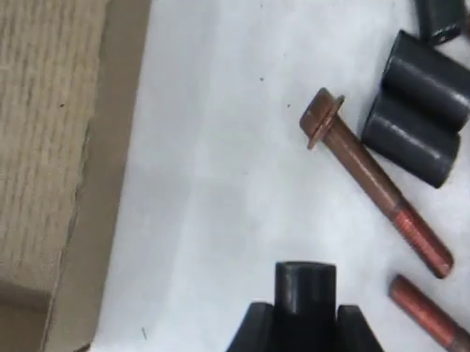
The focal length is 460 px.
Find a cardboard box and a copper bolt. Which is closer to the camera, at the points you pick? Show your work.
Cardboard box: at (71, 51), depth ~ 21.0 cm
Copper bolt: at (321, 123), depth ~ 18.6 cm
Compare the depths: 18.6 < 21.0
Closer: copper bolt
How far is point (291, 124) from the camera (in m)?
0.206
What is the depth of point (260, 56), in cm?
20.4
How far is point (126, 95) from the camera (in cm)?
20.0
